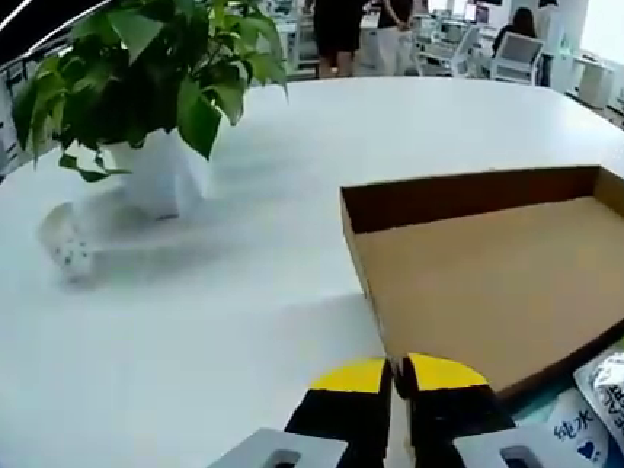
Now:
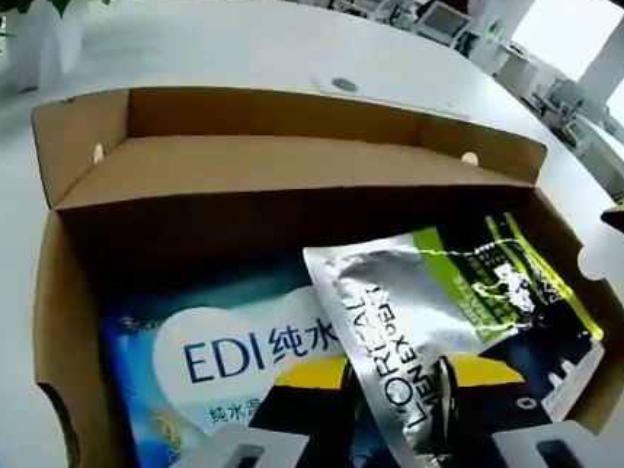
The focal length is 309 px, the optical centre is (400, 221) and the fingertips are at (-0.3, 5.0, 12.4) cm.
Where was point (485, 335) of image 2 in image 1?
out of view
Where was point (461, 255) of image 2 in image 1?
out of view
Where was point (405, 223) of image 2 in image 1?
[621, 331]
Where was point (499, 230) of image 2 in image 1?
out of view
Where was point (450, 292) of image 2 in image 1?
out of view
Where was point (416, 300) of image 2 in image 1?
out of view
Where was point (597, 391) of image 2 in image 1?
out of view
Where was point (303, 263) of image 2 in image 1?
[571, 378]
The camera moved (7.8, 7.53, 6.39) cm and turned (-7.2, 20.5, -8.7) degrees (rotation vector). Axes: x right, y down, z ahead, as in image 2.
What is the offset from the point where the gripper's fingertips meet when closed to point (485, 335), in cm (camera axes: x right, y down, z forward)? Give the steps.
In image 1: out of view, so can't triangulate
Estimated depth ~ 14.0 cm
Right of the camera ~ 4.1 cm
Down from the camera ~ 5.5 cm
Offset = (right, down, depth) - fingertips = (4.1, 5.5, 14.0) - (-0.3, 5.0, 12.4) = (4.4, 0.5, 1.6) cm
Between the fingers? no
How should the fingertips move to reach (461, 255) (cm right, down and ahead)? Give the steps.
In image 1: out of view, so can't triangulate
Estimated depth ~ 17.9 cm
Right of the camera = (x - centre x) * depth / focal length = (461 - 400) * 17.9 / 309 = 3.5 cm
Down from the camera = (y - centre y) * depth / focal length = (255 - 221) * 17.9 / 309 = 2.0 cm
Offset = (right, down, depth) - fingertips = (3.5, 2.0, 17.9) - (-0.3, 5.0, 12.4) = (3.8, -3.0, 5.5) cm
Between the fingers? no
